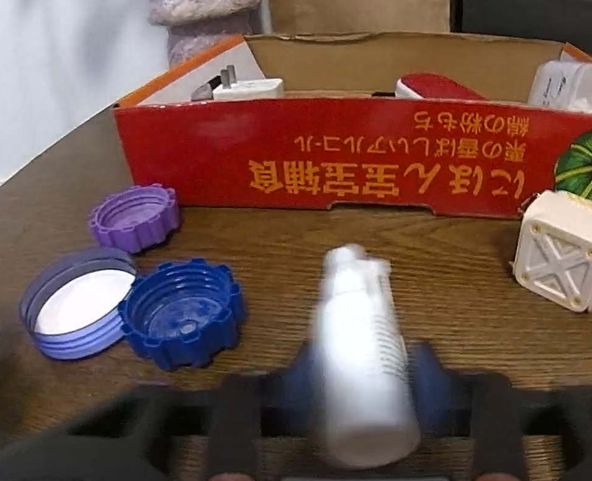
which is deeper the spot at column 214, row 208 or the spot at column 256, row 325 -> The spot at column 214, row 208
Looking at this photo, what's the depth of the spot at column 352, row 402 (centimeters)? A rough figure will do. Write numbers in words. -> Eleven centimetres
Checking: how far is the spot at column 415, row 68 from my camera right now (centimeters)? A rough figure will do. Write numbers in words. -> Forty-one centimetres
